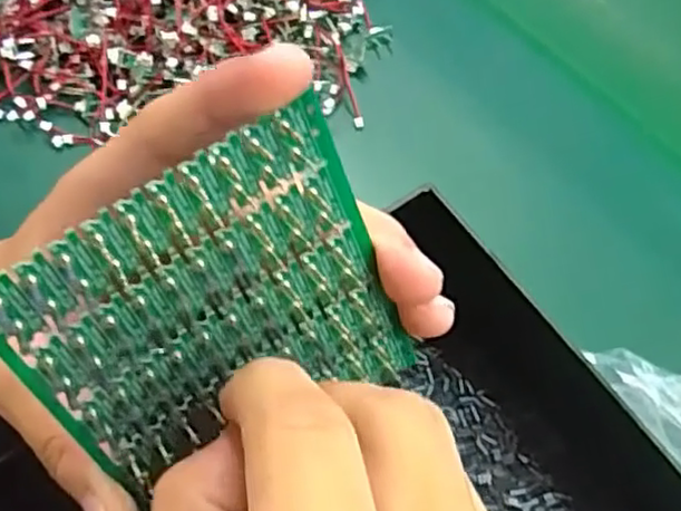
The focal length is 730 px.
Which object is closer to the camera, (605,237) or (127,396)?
(127,396)

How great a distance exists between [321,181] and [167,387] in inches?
2.35

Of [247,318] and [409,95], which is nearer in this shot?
[247,318]

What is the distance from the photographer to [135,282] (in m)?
0.152

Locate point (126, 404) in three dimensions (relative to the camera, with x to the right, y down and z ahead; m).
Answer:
(-0.049, 0.034, 0.163)

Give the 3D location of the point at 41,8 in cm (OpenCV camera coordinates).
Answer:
(-14.8, -12.2, 35.4)

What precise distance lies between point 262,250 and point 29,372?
0.056 meters

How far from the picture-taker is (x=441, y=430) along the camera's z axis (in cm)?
14.4

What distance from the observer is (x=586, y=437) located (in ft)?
0.897

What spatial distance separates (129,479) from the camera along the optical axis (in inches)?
6.72

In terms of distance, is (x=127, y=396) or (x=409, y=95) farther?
(x=409, y=95)

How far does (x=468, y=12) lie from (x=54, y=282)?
0.312 metres

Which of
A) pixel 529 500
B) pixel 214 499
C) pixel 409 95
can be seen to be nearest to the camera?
pixel 214 499

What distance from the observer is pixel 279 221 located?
163 mm

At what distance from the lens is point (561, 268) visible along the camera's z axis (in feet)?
1.281

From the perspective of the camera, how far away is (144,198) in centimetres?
14.4

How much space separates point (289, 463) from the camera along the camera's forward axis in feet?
0.408

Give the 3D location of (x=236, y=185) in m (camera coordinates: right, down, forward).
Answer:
(-0.022, -0.015, 0.153)

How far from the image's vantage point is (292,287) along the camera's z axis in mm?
173

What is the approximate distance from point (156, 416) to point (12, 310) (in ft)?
0.148

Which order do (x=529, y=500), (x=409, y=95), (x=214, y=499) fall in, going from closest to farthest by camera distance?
(x=214, y=499) → (x=529, y=500) → (x=409, y=95)

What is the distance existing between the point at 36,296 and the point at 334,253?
0.068 meters

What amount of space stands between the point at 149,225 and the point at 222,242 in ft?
0.056
